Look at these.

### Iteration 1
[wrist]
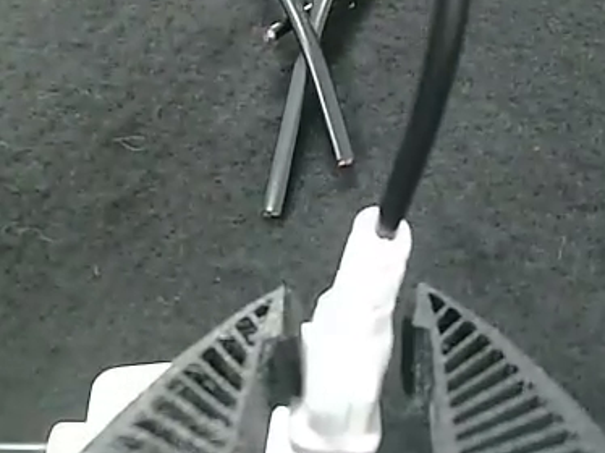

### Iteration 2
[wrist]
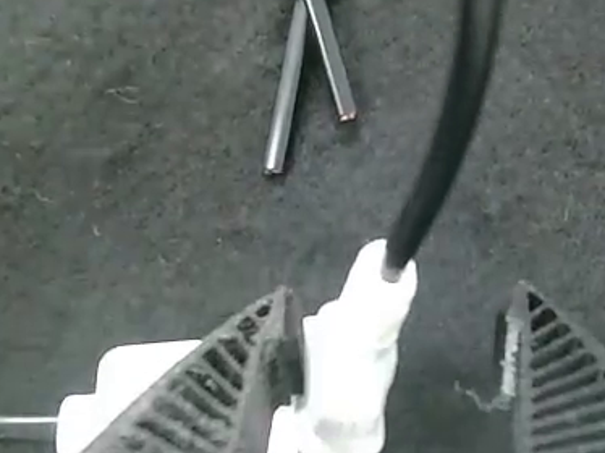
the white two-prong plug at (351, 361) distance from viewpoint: 11.9 cm.
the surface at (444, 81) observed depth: 17.4 cm.
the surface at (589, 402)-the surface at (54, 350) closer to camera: The surface at (589, 402).
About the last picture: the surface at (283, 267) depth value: 16.2 cm.
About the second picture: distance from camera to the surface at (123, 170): 17.2 cm.
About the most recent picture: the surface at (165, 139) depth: 17.4 cm.
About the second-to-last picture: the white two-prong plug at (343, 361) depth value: 11.6 cm.
